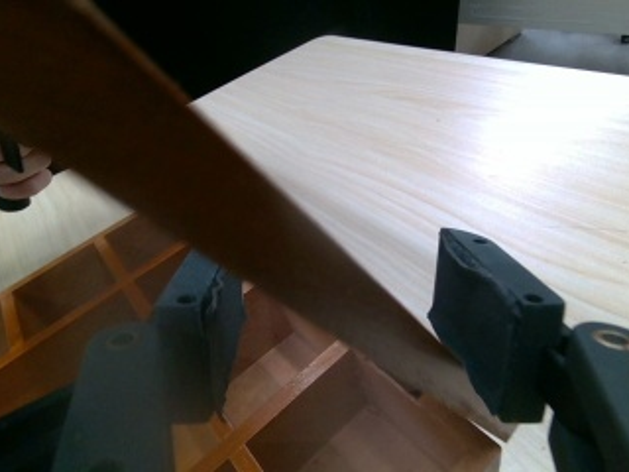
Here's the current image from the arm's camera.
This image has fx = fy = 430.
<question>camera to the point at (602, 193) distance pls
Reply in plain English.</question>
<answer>The depth is 0.278 meters.</answer>
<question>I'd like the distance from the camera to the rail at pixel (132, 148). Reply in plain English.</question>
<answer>About 0.050 meters from the camera.</answer>
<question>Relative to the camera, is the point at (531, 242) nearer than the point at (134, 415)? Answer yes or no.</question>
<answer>no</answer>
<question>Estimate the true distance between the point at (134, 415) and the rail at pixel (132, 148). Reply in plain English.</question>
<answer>I'd say 0.033 meters.</answer>
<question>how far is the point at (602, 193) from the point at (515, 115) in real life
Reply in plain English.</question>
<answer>Straight line: 0.118 meters.</answer>
